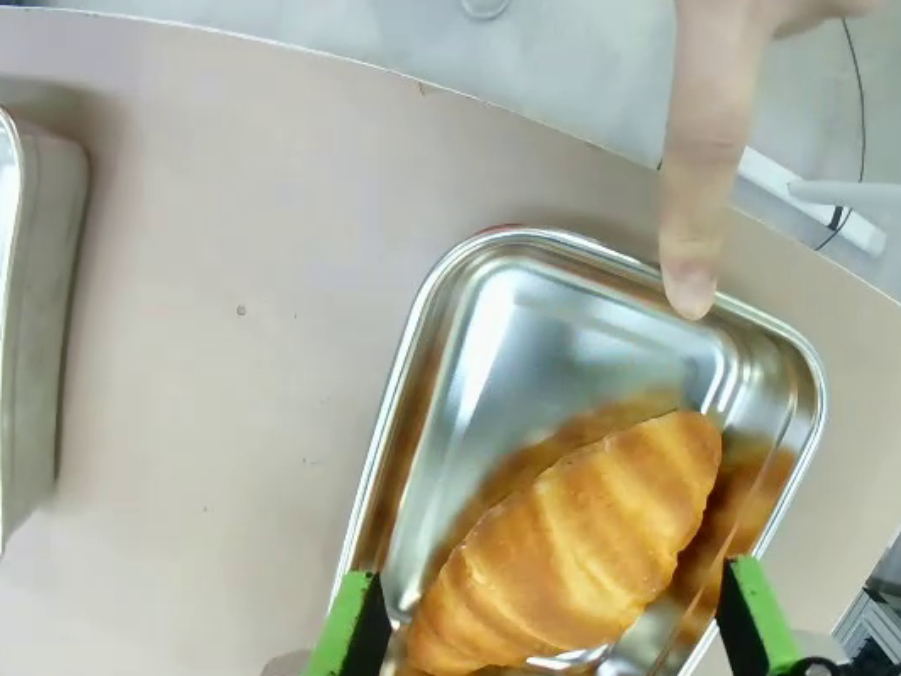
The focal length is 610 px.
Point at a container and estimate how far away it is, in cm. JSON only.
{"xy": [33, 171], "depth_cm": 13.8}
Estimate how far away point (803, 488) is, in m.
0.242
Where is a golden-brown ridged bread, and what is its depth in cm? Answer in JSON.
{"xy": [563, 565], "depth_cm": 19.4}
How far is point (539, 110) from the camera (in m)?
0.914
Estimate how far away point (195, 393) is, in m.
0.213
